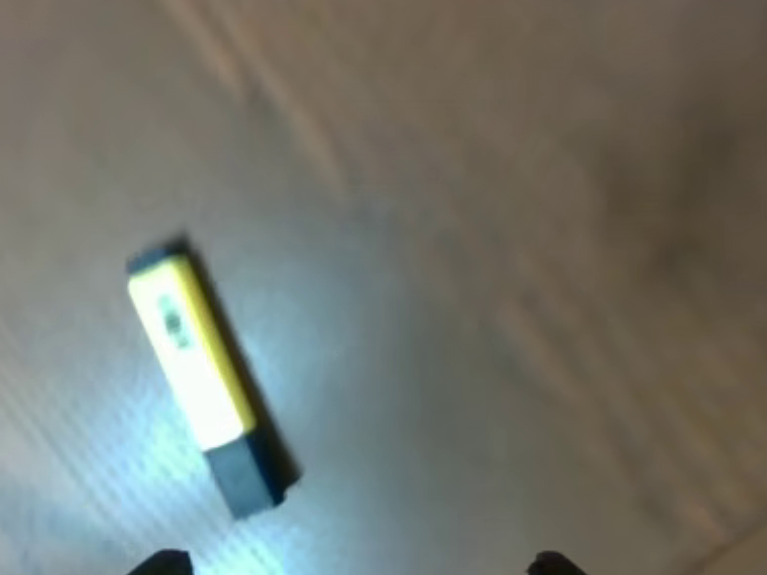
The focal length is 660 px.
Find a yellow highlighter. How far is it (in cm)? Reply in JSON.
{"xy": [171, 292], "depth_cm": 26.3}
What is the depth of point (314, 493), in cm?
28.0
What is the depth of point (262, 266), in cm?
26.7
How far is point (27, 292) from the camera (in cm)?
28.8
